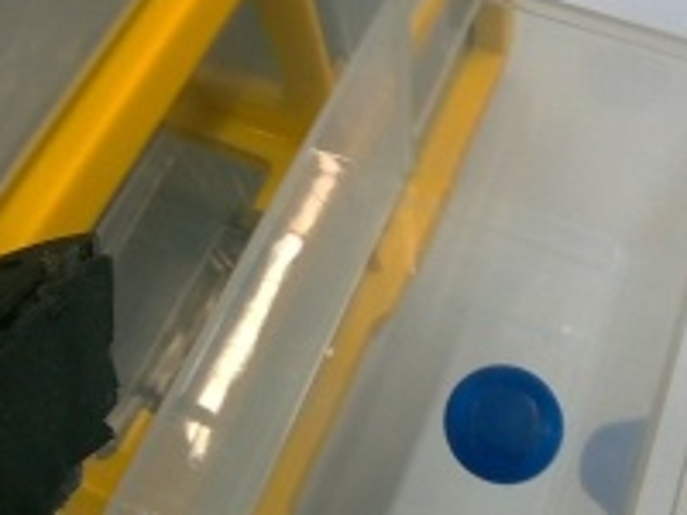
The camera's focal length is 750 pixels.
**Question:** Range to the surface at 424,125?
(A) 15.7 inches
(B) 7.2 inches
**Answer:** B

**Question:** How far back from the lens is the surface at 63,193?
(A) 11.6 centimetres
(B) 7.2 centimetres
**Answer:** A

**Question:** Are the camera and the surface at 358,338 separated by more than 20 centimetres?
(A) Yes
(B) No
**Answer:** A

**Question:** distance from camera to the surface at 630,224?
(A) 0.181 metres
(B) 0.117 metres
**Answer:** A

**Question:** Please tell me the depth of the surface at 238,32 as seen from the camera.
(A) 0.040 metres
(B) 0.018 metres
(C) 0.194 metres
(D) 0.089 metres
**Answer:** C

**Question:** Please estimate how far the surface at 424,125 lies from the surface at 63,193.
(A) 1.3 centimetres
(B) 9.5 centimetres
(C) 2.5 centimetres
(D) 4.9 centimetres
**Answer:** B

